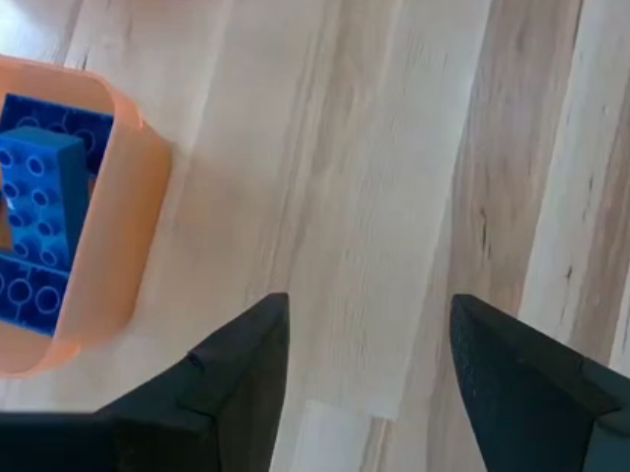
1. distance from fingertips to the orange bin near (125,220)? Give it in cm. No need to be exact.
16cm
